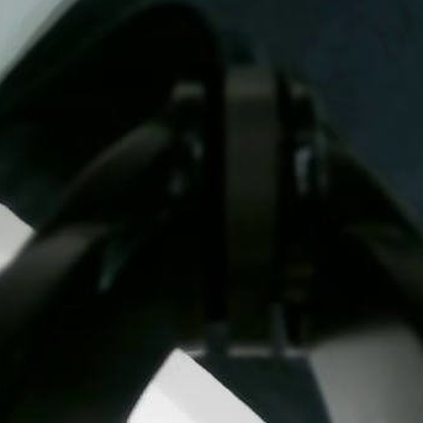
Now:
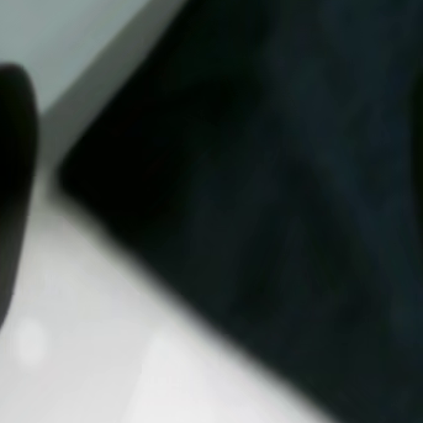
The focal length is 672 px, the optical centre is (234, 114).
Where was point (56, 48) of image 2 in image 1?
out of view
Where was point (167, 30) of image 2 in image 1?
out of view
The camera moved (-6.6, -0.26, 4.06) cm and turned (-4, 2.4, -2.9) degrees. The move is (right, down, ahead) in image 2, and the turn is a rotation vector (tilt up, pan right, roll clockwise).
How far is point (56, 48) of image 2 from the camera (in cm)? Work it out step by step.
In image 1: out of view, so can't triangulate
Depth ≈ 14.2 cm
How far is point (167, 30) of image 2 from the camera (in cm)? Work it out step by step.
In image 1: out of view, so can't triangulate
Depth ≈ 15.6 cm
